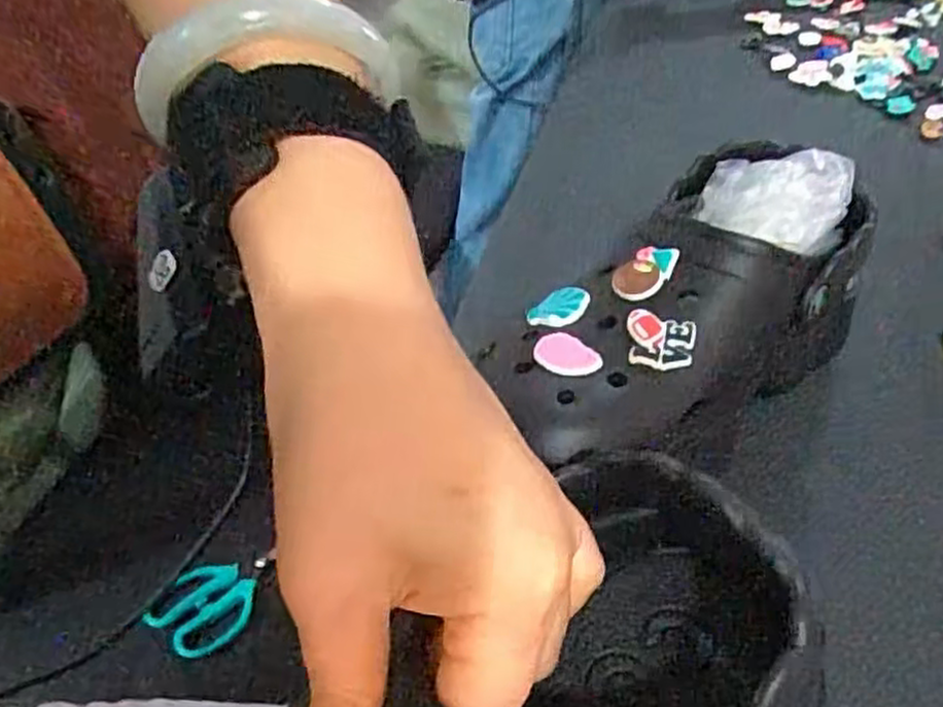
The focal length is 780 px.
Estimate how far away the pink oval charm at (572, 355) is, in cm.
29.9
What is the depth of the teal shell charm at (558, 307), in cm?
32.7
